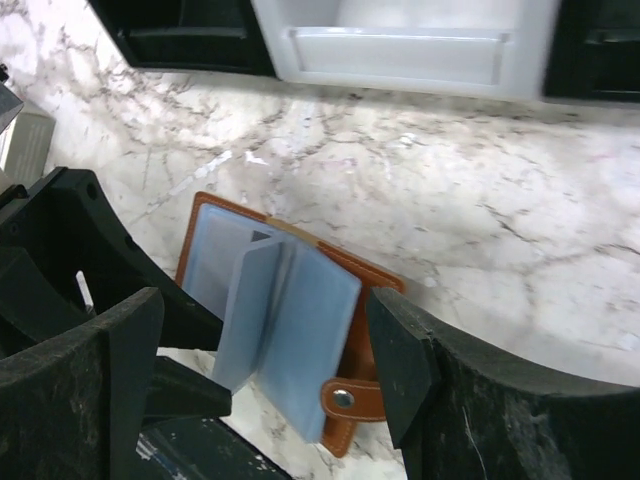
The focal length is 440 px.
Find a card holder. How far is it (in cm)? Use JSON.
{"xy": [274, 280], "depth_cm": 24.5}
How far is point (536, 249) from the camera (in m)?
0.194
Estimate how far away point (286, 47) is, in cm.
20.5
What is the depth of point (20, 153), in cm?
38.0
